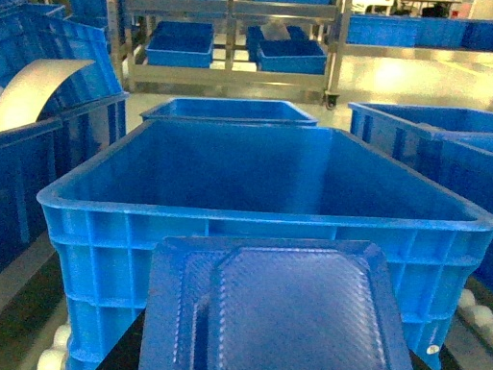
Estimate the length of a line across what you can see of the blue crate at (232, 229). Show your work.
Physical size ~ 30.4 cm
Edge pixels: (59, 255), (459, 197)
Size in the image = sqrt((459 - 59)**2 + (255 - 197)**2) = 404 px
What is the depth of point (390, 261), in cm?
26.3
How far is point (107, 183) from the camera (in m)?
0.373
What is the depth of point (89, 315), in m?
0.288
